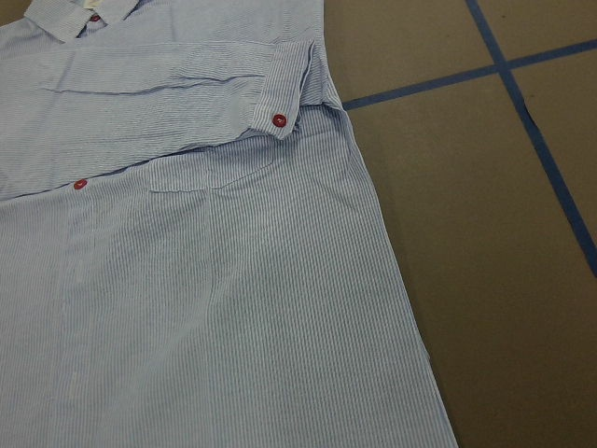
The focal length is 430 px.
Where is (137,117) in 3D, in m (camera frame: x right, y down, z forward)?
(-0.160, -0.104, 0.426)

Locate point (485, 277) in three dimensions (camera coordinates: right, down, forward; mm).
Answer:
(134, 40, 312)

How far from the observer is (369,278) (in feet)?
1.066

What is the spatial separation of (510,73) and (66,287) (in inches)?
16.83

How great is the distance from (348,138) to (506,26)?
189 millimetres

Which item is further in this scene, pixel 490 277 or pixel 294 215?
pixel 294 215

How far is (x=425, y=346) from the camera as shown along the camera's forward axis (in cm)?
30.0

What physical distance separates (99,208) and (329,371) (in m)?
0.242

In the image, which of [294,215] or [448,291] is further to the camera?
[294,215]

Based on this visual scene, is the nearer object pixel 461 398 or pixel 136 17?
pixel 461 398

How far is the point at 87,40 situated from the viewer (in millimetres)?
505

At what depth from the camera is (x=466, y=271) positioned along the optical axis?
0.316m

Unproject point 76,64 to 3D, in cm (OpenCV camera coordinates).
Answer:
(-25.2, -17.9, 48.8)

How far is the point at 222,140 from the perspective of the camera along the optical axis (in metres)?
0.393

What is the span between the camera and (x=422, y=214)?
34.1 centimetres

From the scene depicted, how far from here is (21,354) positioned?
0.354 metres

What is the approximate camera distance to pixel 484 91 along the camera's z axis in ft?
1.232

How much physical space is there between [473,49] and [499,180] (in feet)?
0.454

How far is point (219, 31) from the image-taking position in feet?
1.542

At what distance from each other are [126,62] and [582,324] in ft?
1.602

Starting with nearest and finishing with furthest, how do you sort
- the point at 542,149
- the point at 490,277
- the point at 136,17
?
the point at 490,277, the point at 542,149, the point at 136,17

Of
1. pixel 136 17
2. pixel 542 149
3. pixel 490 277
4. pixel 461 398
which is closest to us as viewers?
pixel 461 398

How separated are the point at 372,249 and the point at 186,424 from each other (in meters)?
0.186
